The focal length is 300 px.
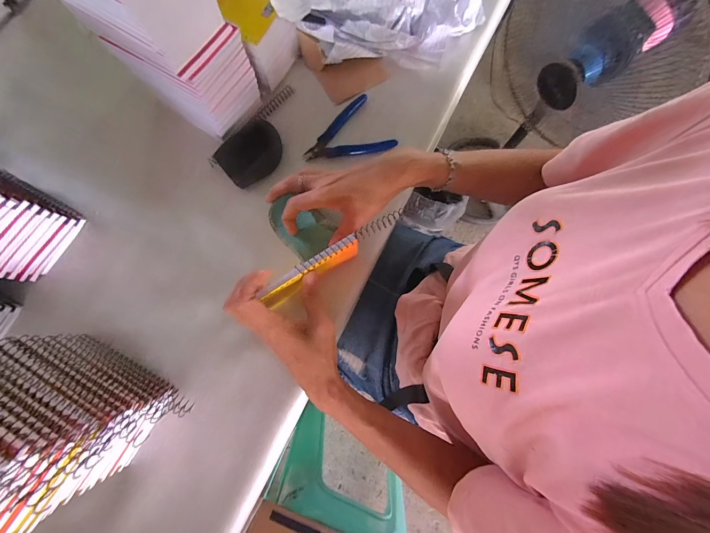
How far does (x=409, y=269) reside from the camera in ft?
1.714

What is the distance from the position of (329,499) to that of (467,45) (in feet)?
2.643

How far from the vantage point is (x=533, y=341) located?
20.7 cm

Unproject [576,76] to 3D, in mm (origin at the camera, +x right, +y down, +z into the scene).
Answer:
(401, -343, 548)

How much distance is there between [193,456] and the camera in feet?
1.123

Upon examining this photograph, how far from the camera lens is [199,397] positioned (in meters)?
0.347

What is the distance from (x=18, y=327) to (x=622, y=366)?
1.852ft

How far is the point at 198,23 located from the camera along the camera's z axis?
29.0 cm

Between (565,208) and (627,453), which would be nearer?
(627,453)

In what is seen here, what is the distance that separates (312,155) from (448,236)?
89.8cm

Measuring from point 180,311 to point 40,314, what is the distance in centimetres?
16.3

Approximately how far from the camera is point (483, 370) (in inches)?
9.10

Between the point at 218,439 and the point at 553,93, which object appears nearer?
the point at 218,439

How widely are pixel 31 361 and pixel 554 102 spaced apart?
2.822ft

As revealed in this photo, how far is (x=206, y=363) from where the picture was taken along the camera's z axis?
0.353m

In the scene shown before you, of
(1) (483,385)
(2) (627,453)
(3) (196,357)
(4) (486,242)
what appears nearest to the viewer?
(2) (627,453)

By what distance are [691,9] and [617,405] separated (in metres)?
0.784

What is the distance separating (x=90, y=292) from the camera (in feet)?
1.225

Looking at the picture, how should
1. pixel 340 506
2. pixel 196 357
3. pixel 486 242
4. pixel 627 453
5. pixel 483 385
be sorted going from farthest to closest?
pixel 340 506 > pixel 196 357 > pixel 486 242 > pixel 483 385 > pixel 627 453

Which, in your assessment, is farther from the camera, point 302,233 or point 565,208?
point 302,233

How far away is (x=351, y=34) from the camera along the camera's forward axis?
1.287 ft

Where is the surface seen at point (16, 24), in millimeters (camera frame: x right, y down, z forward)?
(-492, -352, 440)

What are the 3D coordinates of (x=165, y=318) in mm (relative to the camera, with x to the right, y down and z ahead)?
(-227, 62, 362)
